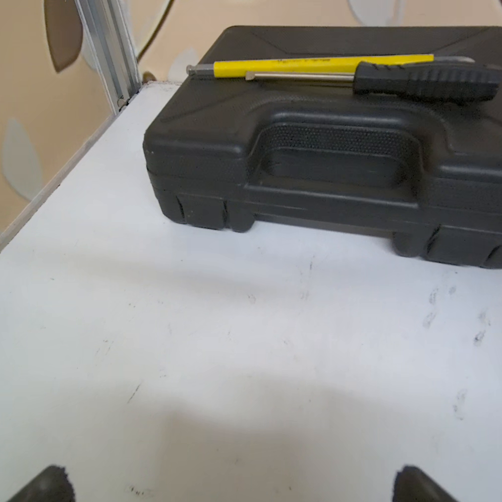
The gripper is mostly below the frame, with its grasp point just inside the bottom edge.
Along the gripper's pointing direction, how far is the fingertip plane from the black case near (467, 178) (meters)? Estimated 0.105 meters.
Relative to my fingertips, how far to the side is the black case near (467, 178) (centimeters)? Close to 11.4 centimeters right.
